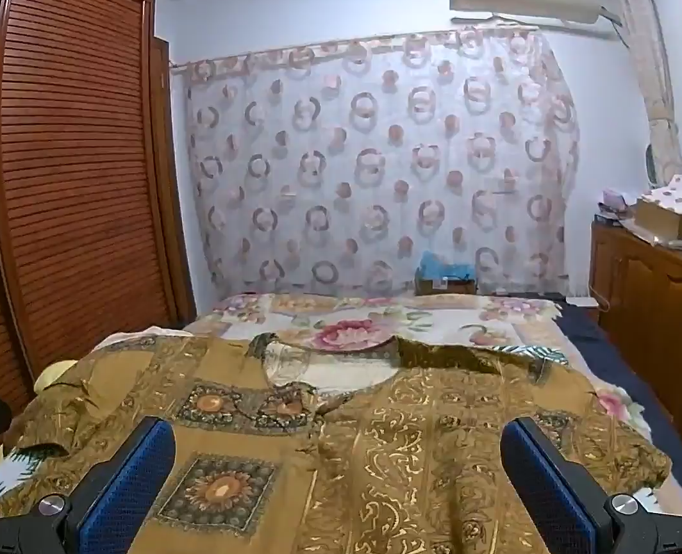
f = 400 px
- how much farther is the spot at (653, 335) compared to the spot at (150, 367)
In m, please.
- Behind the spot at (150, 367), at a greater camera distance, sits the spot at (653, 335), by 0.75m.
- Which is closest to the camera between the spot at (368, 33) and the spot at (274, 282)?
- Of the spot at (368, 33) and the spot at (274, 282), the camera is closer to the spot at (368, 33).
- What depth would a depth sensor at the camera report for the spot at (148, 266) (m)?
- From the lens, the spot at (148, 266) is about 1.36m away.
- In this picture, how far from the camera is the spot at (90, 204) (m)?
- Relative to the camera, the spot at (90, 204) sits at a depth of 1.06m.
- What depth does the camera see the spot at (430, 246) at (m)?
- The range from the camera to the spot at (430, 246) is 2.12m.
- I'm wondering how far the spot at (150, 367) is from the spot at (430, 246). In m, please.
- A string stretched from the spot at (430, 246) to the spot at (150, 367) would measure 1.82m.
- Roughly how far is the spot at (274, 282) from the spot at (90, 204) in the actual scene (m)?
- The direct distance between the spot at (274, 282) and the spot at (90, 204) works out to 1.39m.
